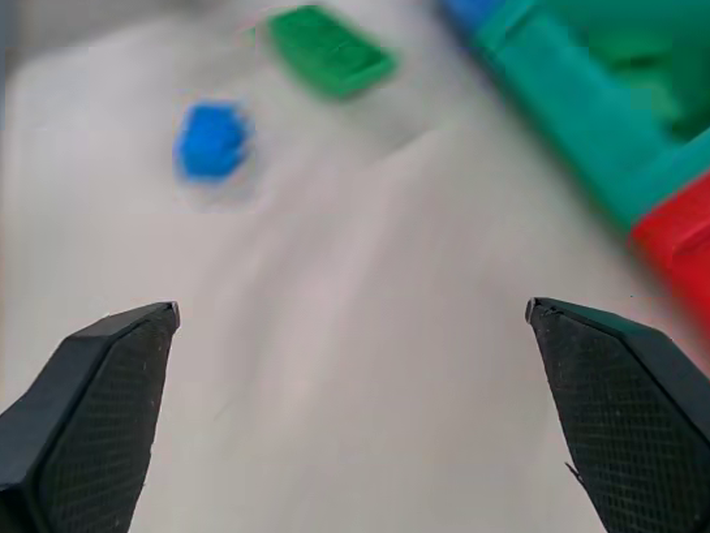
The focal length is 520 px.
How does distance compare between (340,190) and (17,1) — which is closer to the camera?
(340,190)

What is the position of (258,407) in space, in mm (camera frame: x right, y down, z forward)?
(-32, 46, 167)

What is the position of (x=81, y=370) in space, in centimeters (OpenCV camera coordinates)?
(-3.6, 1.4, 6.5)

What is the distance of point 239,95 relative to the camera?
251mm

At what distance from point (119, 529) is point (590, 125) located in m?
0.20

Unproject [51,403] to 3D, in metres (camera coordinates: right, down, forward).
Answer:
(-0.037, 0.017, 0.060)

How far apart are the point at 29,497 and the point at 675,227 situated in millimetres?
183

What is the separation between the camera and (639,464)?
0.230 ft

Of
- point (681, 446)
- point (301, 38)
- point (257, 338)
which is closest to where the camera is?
point (681, 446)

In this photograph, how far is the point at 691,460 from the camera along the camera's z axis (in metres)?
0.06

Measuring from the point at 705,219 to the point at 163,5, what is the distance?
285mm

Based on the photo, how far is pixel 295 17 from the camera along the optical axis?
9.95 inches

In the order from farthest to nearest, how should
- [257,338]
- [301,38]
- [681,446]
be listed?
[301,38], [257,338], [681,446]

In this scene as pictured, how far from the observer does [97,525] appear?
0.210ft

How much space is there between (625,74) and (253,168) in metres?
0.16

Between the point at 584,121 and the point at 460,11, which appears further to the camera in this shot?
the point at 460,11

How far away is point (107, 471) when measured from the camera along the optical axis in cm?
6.7

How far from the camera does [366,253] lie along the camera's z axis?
0.671ft

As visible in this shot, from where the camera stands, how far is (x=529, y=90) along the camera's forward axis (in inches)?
8.70

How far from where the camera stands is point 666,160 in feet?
0.57

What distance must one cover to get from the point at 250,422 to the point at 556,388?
0.336 feet

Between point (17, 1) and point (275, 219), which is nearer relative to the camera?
point (275, 219)

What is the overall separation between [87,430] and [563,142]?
0.643 ft
